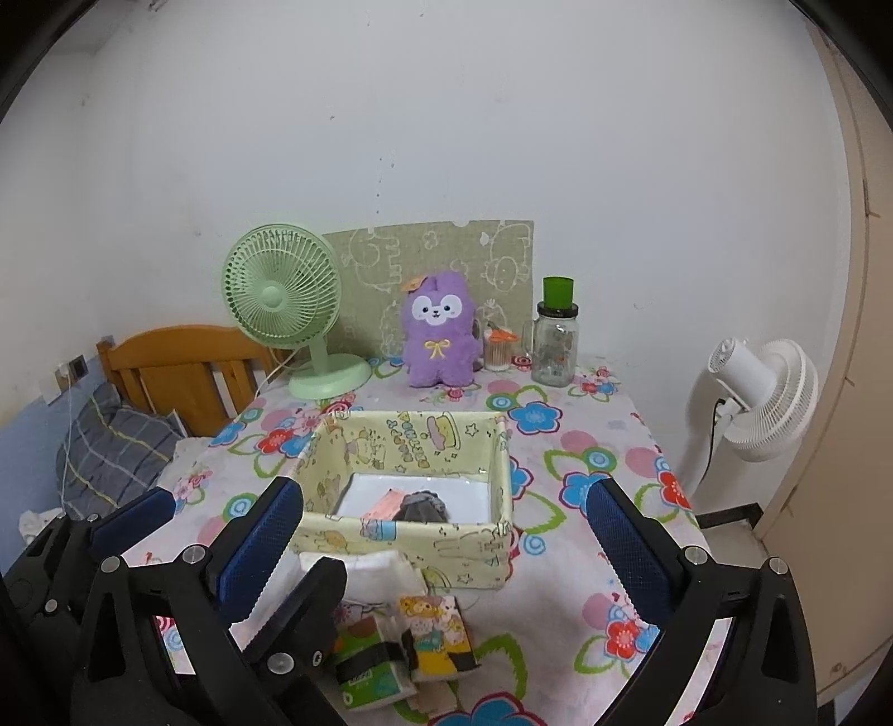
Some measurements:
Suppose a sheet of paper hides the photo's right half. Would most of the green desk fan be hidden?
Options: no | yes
no
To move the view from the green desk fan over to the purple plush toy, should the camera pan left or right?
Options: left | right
right
